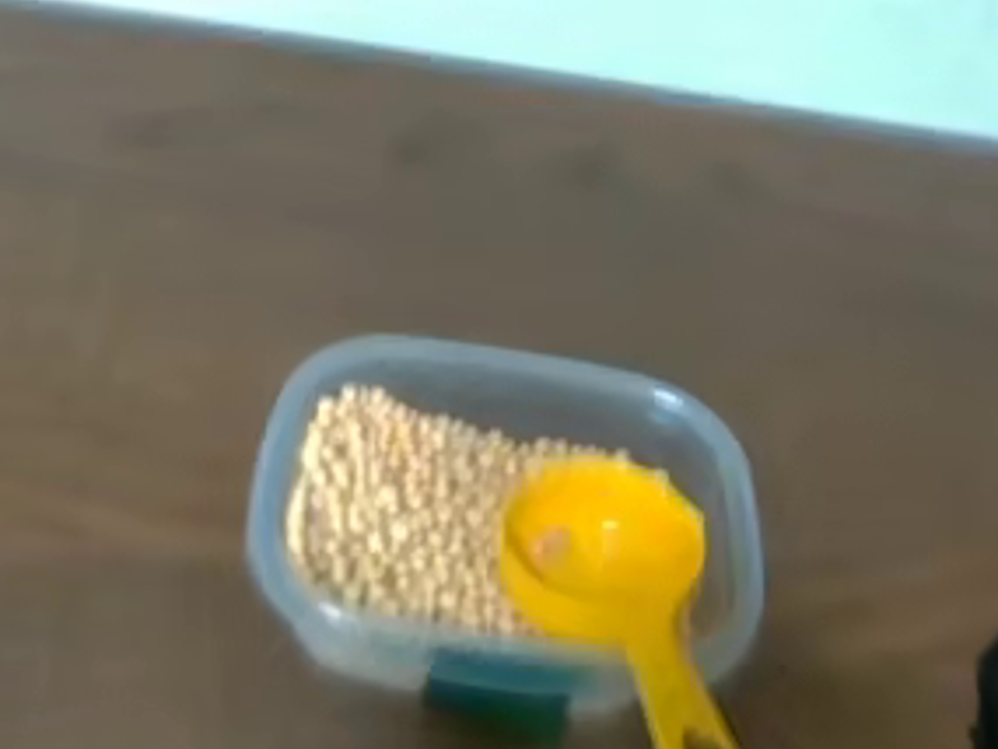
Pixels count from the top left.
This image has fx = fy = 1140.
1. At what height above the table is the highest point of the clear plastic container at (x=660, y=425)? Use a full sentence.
The top of the clear plastic container at (x=660, y=425) is 7.4 cm above the table.
